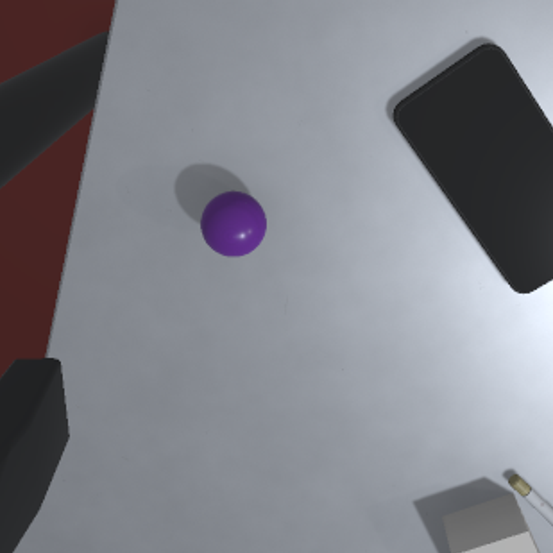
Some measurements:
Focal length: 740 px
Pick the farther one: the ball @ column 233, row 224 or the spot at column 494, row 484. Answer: spot at column 494, row 484
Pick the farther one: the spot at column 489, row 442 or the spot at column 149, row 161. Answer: spot at column 489, row 442
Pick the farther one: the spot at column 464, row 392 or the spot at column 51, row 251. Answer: spot at column 51, row 251
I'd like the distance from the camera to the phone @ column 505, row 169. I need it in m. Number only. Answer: 0.436
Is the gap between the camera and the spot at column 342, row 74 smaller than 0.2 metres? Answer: No
